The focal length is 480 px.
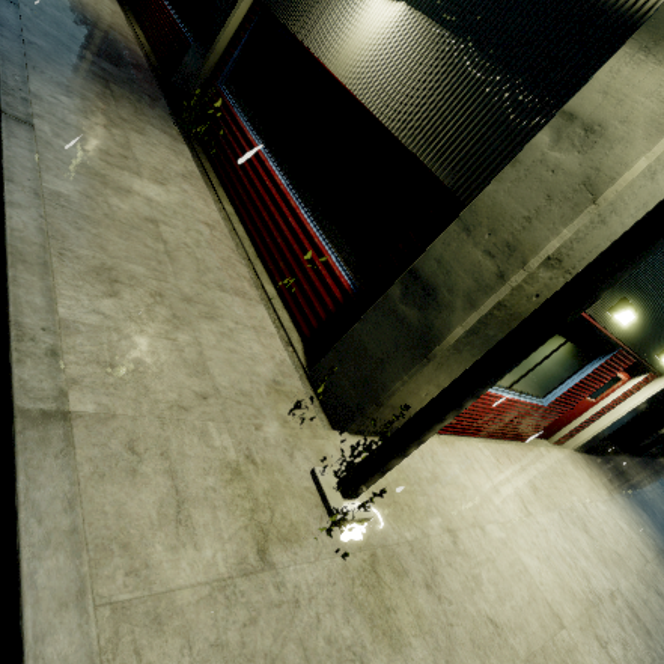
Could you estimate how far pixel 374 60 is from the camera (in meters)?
6.46

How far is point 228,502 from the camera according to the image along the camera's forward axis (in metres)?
3.50

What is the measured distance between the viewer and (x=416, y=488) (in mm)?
5372

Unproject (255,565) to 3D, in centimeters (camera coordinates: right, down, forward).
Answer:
(-53, 160, 327)

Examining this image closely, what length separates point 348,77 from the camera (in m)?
6.74

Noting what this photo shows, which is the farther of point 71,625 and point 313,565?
point 313,565

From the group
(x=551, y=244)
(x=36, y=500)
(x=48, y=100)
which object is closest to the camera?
(x=36, y=500)

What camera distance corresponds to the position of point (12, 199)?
426cm

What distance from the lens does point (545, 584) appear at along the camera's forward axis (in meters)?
5.78

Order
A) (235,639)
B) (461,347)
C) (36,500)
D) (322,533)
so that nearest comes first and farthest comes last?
(36,500) < (235,639) < (322,533) < (461,347)

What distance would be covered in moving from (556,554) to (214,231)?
644 centimetres

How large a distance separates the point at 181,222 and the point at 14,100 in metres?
2.23

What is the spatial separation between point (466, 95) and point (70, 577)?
5595 millimetres

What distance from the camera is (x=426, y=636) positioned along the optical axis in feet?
12.7

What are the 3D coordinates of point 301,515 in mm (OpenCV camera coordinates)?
(-246, 1495, 3901)

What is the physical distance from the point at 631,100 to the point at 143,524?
191 inches

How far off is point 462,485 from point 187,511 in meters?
4.05

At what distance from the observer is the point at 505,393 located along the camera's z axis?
713cm

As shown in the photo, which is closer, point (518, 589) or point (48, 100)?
point (518, 589)

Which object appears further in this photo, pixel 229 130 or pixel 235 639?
pixel 229 130

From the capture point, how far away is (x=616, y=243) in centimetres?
320

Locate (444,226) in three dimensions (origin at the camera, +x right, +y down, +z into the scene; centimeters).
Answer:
(121, -113, 519)

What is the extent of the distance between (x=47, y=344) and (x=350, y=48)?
5.81m
